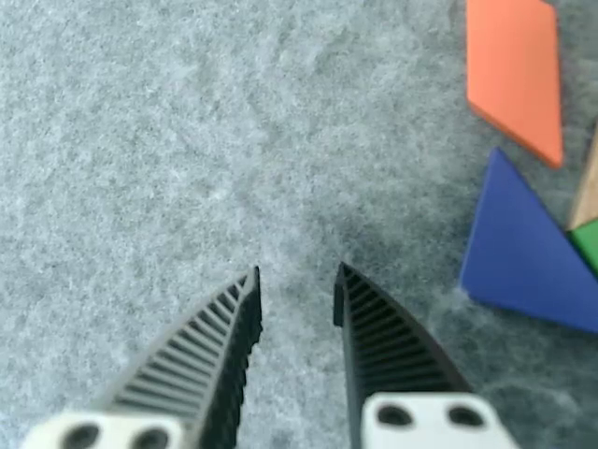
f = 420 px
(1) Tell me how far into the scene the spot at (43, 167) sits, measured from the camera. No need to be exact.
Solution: The camera is 21 cm from the spot at (43, 167).
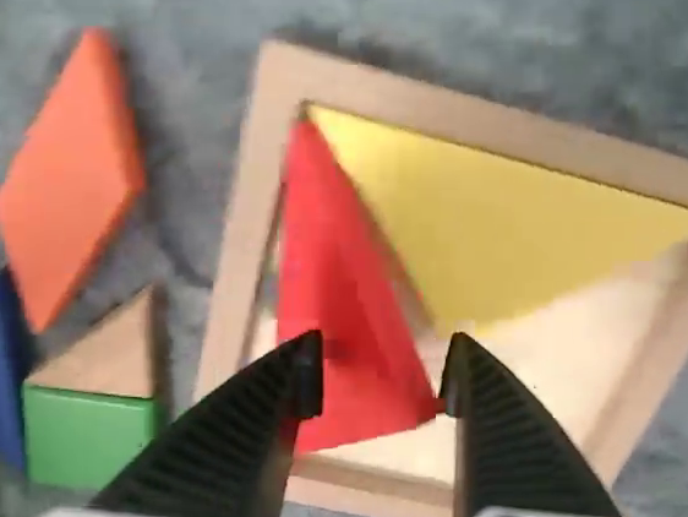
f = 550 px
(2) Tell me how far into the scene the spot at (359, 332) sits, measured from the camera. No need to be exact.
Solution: The camera is 12 cm from the spot at (359, 332).
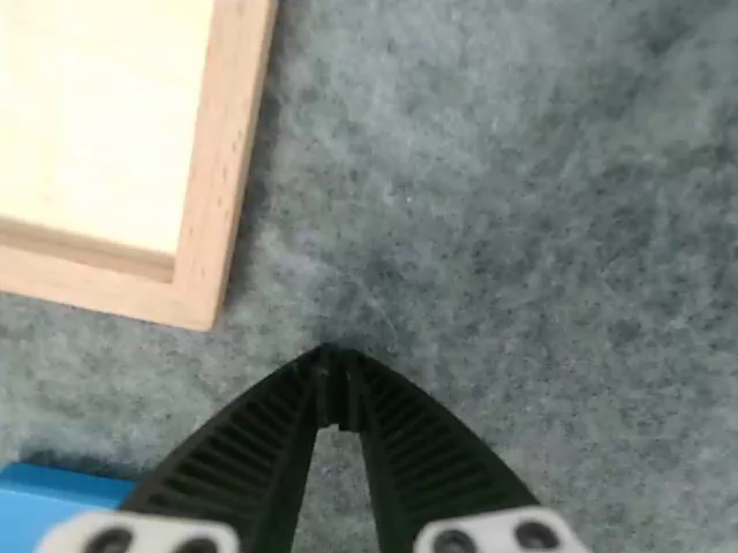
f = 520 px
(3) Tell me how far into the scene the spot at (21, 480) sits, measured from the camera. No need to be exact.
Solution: The camera is 12 cm from the spot at (21, 480).
